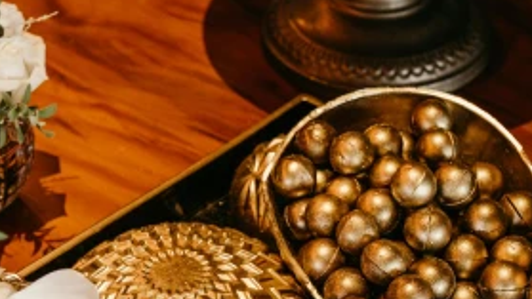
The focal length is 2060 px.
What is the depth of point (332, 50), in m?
1.291
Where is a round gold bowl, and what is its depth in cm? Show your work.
Position in the image: (399, 113)
Opposite edges: (262, 174), (513, 139)
Apparent span = √((513 − 262)² + (174 − 139)²) = 253 px
True span ≈ 13.7 cm
Depth = focal length × true span ÷ apparent span = 2060 × 13.7 ÷ 253 = 111.5 cm
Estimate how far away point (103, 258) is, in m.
1.088
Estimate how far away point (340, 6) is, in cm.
130.1
